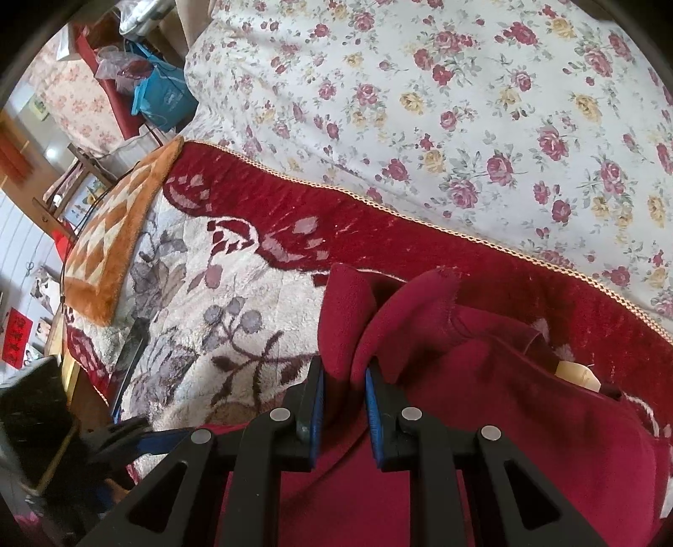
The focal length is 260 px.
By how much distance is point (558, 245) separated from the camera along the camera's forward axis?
171mm

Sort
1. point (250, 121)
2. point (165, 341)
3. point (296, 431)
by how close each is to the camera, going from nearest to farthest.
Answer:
1. point (296, 431)
2. point (165, 341)
3. point (250, 121)

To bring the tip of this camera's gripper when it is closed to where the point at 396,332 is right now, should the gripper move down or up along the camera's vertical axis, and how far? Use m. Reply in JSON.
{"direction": "up", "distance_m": 0.020}

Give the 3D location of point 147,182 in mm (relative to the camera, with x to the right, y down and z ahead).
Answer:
(-347, -210, 340)

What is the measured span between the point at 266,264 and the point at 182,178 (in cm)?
26.8

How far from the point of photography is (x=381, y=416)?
0.253ft

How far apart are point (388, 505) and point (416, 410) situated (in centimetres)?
8.0

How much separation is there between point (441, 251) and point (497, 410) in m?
0.160

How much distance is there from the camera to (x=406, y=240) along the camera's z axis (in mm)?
254

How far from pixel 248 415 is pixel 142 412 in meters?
0.152

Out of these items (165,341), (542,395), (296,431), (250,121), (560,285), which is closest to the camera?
(296,431)

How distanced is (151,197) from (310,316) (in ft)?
1.206

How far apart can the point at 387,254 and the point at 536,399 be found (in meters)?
0.183

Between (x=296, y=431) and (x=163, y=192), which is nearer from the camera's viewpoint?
(x=296, y=431)

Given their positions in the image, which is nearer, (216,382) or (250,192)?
(216,382)

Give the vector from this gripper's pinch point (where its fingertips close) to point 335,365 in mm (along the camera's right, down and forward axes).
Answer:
(-3, -8, -20)

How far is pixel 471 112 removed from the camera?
162mm

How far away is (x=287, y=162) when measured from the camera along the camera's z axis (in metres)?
0.346

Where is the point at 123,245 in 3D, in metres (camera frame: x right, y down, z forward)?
(-0.354, -0.086, 0.309)

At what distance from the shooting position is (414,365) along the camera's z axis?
0.156 m

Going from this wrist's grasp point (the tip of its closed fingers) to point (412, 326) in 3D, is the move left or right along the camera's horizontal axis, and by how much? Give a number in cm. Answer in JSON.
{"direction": "right", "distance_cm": 3.8}

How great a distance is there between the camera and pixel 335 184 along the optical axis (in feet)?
1.059

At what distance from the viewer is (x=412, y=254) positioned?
241 millimetres

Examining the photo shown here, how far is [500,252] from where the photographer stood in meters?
0.216

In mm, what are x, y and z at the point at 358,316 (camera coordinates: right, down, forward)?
(9, 8, 115)

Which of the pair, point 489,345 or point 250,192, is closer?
point 489,345

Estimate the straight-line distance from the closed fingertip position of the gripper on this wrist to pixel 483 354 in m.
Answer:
0.094
